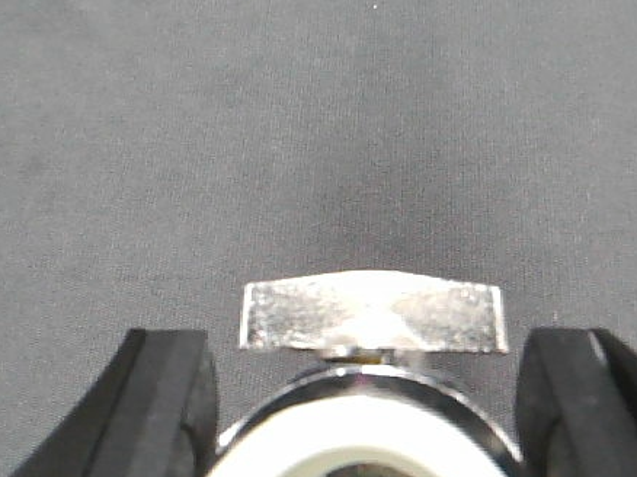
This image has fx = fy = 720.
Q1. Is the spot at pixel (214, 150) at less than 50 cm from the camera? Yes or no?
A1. yes

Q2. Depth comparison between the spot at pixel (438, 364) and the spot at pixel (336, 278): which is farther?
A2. the spot at pixel (438, 364)

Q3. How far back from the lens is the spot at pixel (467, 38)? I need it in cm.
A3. 40.9 cm

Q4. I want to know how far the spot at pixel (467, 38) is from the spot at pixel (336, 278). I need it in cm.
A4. 33.3 cm

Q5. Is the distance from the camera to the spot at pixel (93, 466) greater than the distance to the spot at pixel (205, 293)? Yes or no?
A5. no

